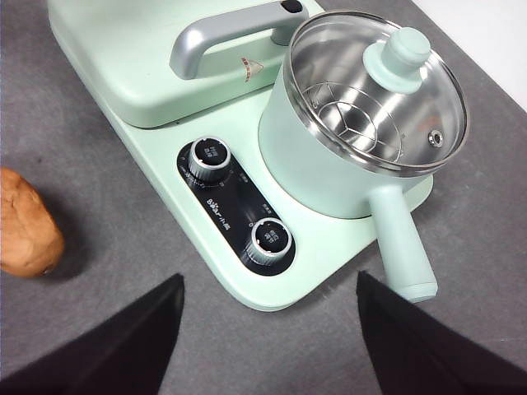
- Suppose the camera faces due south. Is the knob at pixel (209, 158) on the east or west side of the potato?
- west
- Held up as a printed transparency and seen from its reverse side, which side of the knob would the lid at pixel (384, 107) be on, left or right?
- left
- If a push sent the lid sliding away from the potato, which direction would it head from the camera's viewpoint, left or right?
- right
